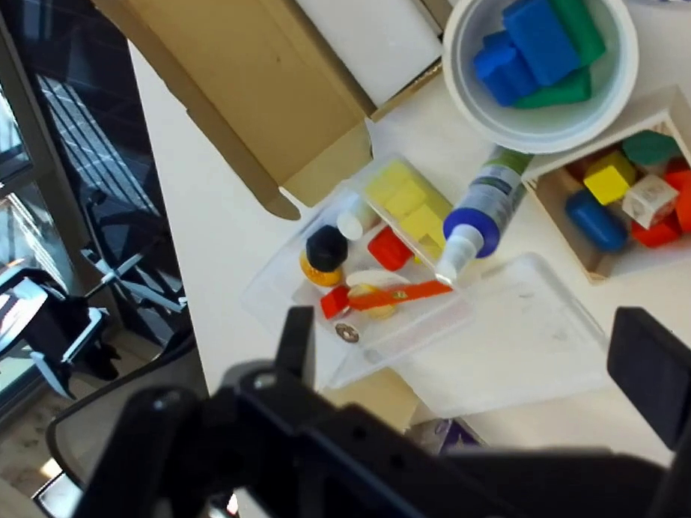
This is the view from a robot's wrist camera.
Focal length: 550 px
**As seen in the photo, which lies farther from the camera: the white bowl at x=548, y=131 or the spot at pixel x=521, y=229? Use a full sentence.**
Between the spot at pixel x=521, y=229 and the white bowl at x=548, y=131, the one that lies farther from the camera is the spot at pixel x=521, y=229.

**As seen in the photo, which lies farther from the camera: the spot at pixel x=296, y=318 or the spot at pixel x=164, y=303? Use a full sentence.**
Between the spot at pixel x=164, y=303 and the spot at pixel x=296, y=318, the one that lies farther from the camera is the spot at pixel x=164, y=303.

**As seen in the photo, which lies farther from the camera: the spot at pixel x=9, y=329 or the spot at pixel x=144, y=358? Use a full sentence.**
Between the spot at pixel x=144, y=358 and the spot at pixel x=9, y=329, the one that lies farther from the camera is the spot at pixel x=144, y=358.

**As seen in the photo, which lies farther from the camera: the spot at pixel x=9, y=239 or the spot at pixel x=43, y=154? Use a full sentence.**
Between the spot at pixel x=43, y=154 and the spot at pixel x=9, y=239, the one that lies farther from the camera is the spot at pixel x=9, y=239.

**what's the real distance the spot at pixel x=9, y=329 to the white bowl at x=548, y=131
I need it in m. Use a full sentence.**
The actual distance between the spot at pixel x=9, y=329 and the white bowl at x=548, y=131 is close to 2.51m.

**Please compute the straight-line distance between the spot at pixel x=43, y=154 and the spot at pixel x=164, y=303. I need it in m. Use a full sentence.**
The actual distance between the spot at pixel x=43, y=154 and the spot at pixel x=164, y=303 is close to 0.98m.

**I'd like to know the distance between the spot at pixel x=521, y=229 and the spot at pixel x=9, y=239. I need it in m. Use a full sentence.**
The 3D distance between the spot at pixel x=521, y=229 and the spot at pixel x=9, y=239 comes to 3.85m.

